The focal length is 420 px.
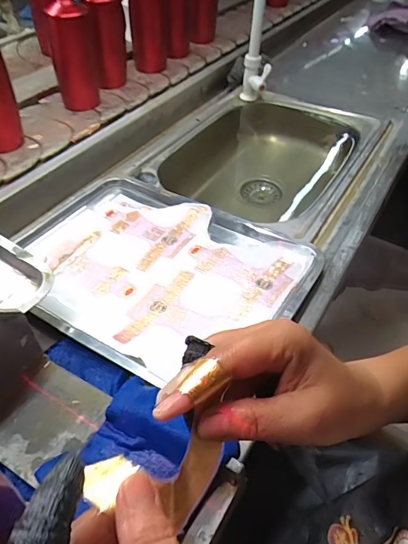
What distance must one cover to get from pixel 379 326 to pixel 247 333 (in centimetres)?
91.5

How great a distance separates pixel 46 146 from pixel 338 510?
27.52 inches

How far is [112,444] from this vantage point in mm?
362

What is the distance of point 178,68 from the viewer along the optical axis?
3.533ft

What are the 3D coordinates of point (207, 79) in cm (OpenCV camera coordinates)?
(0.8, -46.2, 101.0)

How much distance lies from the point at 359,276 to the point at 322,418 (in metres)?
1.115

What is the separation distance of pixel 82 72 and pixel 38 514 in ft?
2.805

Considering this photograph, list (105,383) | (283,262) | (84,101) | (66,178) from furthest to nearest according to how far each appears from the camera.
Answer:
(84,101) → (66,178) → (283,262) → (105,383)

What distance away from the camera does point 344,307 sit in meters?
1.257

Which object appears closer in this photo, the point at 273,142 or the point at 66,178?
the point at 66,178

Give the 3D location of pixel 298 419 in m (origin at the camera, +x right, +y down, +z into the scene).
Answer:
(0.050, 0.078, 0.223)

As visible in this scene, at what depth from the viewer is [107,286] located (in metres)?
0.536

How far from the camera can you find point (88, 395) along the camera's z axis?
0.417 meters

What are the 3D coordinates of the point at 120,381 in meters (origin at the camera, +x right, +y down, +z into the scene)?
(-0.086, 0.113, 0.432)

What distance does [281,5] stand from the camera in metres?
1.378

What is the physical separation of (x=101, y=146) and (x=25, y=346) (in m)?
0.483

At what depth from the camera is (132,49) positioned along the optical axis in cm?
103.5

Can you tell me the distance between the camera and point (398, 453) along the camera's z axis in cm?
30.4

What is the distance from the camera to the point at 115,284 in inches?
21.23

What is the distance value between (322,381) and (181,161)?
0.730 m

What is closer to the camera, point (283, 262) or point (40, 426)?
point (40, 426)

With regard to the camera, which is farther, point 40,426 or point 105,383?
point 105,383

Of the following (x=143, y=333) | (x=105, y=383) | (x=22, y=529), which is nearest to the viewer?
(x=22, y=529)
